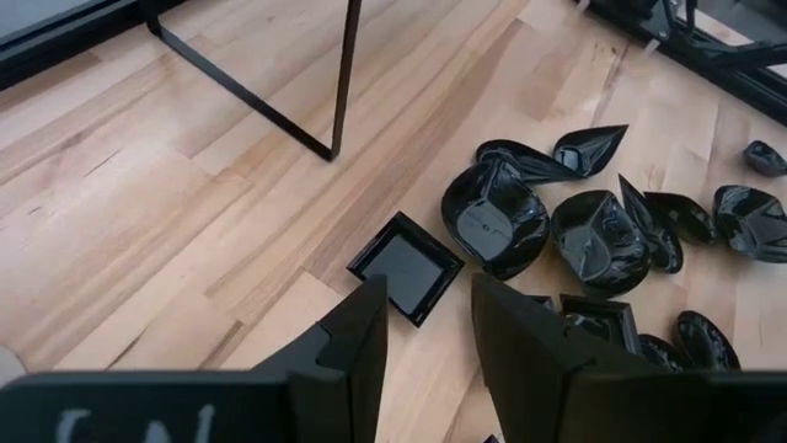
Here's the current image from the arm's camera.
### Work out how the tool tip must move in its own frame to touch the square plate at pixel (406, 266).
Left by 0.1 inches, down by 2.7 inches, forward by 6.3 inches

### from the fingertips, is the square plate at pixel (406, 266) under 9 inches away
Yep

